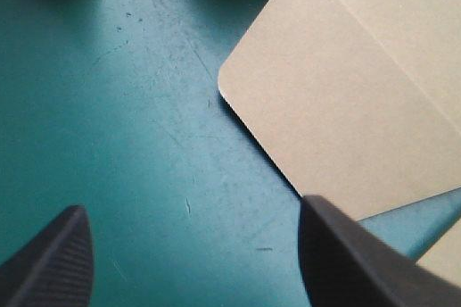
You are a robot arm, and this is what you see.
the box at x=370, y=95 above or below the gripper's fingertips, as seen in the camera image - above
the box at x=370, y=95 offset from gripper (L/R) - 11.7 centimetres right
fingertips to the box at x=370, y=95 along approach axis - 16.9 centimetres
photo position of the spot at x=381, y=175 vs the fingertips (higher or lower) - higher
